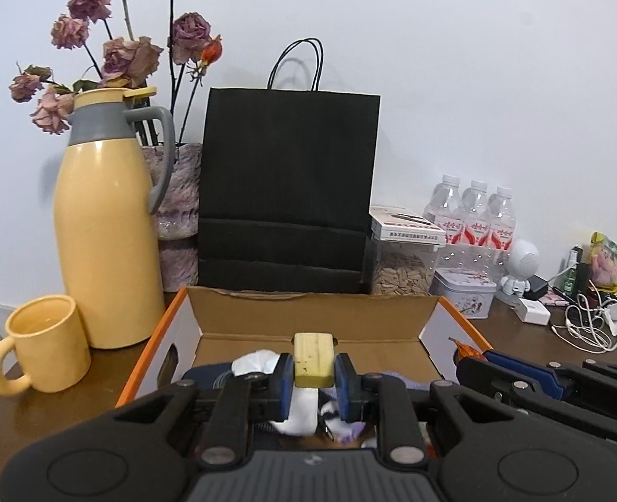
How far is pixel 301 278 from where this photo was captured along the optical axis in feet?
1.604

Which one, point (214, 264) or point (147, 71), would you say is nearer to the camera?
point (147, 71)

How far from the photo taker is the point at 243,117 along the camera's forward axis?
43.0 cm

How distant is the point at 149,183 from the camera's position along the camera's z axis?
1.134 ft

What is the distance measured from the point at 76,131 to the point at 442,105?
575 millimetres

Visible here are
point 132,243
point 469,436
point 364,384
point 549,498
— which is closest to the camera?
point 549,498

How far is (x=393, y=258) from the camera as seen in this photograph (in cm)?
47.5

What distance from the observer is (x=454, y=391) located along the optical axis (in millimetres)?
84

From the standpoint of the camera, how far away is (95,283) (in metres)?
0.308

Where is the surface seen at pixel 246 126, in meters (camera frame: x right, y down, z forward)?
(-0.089, -0.181, 0.433)

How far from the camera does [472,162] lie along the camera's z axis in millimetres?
544

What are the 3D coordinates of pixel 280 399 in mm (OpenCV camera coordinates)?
(-9, 47, 95)

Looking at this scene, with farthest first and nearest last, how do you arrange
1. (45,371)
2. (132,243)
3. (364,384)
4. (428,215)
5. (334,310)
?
(428,215), (334,310), (132,243), (45,371), (364,384)

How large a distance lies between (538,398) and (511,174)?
59.8 cm

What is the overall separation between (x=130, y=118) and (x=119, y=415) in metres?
0.346

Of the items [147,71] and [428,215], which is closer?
[147,71]

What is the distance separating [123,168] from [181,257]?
20.9 centimetres

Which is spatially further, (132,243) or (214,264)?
(214,264)

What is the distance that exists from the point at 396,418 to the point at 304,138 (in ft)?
1.371

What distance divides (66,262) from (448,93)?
0.653m

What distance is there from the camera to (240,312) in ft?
1.238

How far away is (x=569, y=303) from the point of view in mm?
553

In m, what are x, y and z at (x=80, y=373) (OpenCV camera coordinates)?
(-0.257, 0.128, 0.273)
